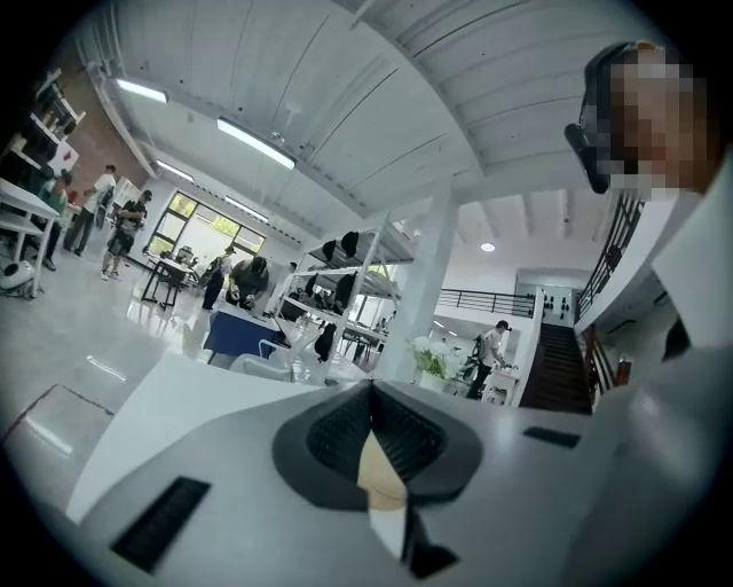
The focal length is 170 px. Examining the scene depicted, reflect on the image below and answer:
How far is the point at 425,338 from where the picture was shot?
452 mm

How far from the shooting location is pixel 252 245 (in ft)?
12.698

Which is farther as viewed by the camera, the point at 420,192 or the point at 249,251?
the point at 249,251

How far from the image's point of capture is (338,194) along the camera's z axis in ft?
8.061

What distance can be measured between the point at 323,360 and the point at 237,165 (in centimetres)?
381.3

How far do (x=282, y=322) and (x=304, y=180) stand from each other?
234.5 cm

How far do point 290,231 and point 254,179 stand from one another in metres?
1.561

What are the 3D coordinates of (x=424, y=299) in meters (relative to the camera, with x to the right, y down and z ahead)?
(0.460, 0.034, 1.342)

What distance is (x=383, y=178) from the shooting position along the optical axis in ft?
6.617

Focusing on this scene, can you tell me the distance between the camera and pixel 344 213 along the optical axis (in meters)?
3.164

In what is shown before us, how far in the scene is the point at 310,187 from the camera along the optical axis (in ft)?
8.680

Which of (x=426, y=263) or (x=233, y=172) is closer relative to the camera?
(x=426, y=263)

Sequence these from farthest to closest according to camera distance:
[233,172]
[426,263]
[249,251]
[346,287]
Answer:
[249,251], [233,172], [426,263], [346,287]

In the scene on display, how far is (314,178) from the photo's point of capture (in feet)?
7.175

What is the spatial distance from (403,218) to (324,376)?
217.4 centimetres

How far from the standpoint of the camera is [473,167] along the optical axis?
1.231 meters

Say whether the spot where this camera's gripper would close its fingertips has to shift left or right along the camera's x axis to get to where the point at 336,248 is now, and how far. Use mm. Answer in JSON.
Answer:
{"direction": "left", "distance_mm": 343}

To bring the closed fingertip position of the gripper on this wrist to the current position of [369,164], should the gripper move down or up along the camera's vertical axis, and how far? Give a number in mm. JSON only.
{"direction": "up", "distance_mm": 1691}

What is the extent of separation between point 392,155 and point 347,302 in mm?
1735

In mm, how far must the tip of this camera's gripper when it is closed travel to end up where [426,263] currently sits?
1439

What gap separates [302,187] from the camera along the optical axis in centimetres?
270.6

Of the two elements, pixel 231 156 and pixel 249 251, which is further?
pixel 249 251

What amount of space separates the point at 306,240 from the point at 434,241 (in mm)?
3832

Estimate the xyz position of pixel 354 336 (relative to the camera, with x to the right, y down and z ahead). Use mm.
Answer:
(-251, 854, 3543)

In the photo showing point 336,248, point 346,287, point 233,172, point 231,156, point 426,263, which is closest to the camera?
point 346,287

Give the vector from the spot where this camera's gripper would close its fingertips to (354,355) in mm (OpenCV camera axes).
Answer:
(-271, 1268, 3549)

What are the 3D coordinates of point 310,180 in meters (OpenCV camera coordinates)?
(-0.812, -1.684, 2.204)
